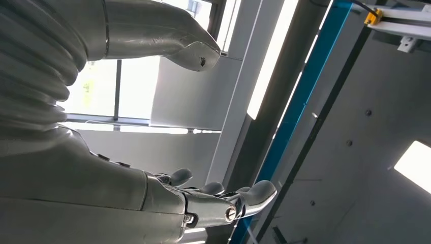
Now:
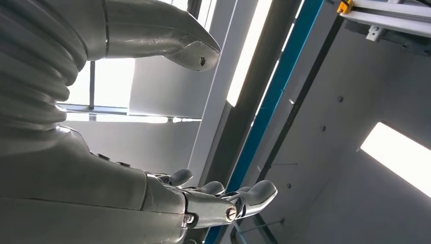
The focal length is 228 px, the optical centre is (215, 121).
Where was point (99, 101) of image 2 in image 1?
[123, 112]
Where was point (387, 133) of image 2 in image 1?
[425, 153]
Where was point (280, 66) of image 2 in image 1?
[303, 78]
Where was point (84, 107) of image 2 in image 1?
[109, 118]
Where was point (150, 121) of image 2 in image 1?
[171, 132]
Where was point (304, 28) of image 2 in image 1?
[328, 40]
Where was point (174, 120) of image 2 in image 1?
[194, 131]
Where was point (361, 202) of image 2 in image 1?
[394, 226]
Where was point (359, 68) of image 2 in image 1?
[389, 81]
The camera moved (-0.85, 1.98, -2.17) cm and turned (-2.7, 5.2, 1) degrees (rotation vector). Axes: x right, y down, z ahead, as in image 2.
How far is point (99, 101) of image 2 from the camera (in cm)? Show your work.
Match in image 1: (123, 112)
Lens distortion: small
Without the rotation = (123, 112) rotated by (2.7, -5.2, -1) degrees = (97, 102)
Parallax in x = 97 - 99 = -2 px, too small to triangulate
Depth by eye ≈ 250.9 cm
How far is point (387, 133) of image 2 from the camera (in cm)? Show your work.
Match in image 1: (425, 153)
Lens distortion: small
Without the rotation = (425, 153) rotated by (2.7, -5.2, -1) degrees = (389, 137)
Parallax in y = 137 - 133 = 4 px, too small to triangulate
Depth by eye ≈ 126.3 cm
